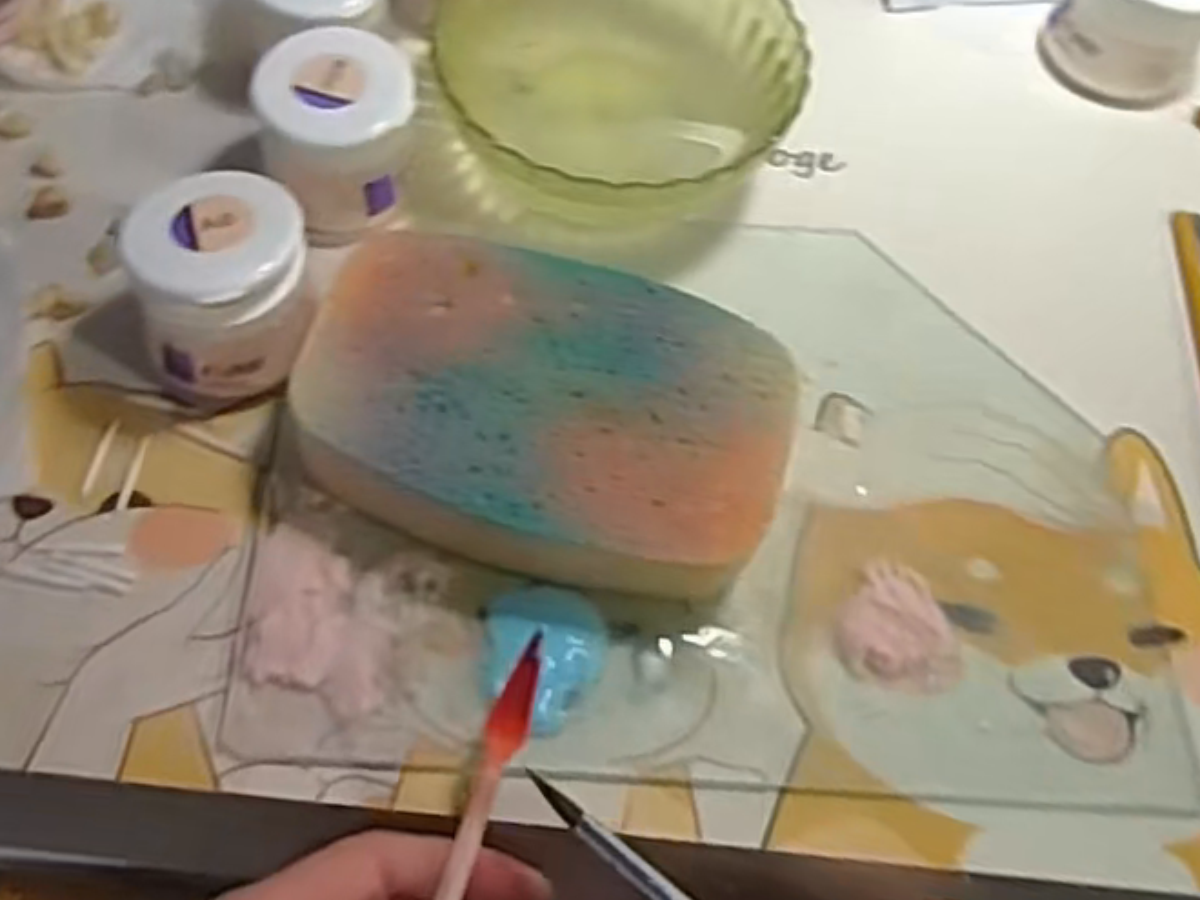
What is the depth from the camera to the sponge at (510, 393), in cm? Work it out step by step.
Opposite edges: (298, 354), (786, 476)
Actual span across the view: about 14.6 cm
Apparent span = sqrt((786 - 298)^2 + (476 - 354)^2) = 503 px
Focal length: about 1120 px
Distance = focal length * actual span / apparent span = 1120 * 14.6 / 503 = 32.5 cm
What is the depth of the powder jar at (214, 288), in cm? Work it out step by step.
Opposite edges: (214, 170), (214, 405)
Actual span across the view: about 7.0 cm
Apparent span = 405 - 170 = 235 px
Distance = focal length * actual span / apparent span = 1120 * 7.0 / 235 = 33.4 cm
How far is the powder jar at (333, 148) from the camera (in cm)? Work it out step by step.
Opposite edges: (333, 26), (333, 243)
Actual span across the view: about 7.1 cm
Apparent span = 243 - 26 = 217 px
Distance = focal length * actual span / apparent span = 1120 * 7.1 / 217 = 36.6 cm
